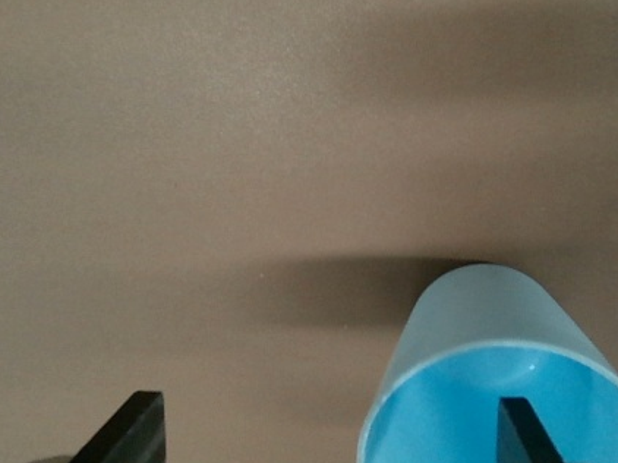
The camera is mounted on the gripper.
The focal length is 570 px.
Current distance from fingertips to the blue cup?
Distance from the fingertips to the blue cup: 2.2 inches.

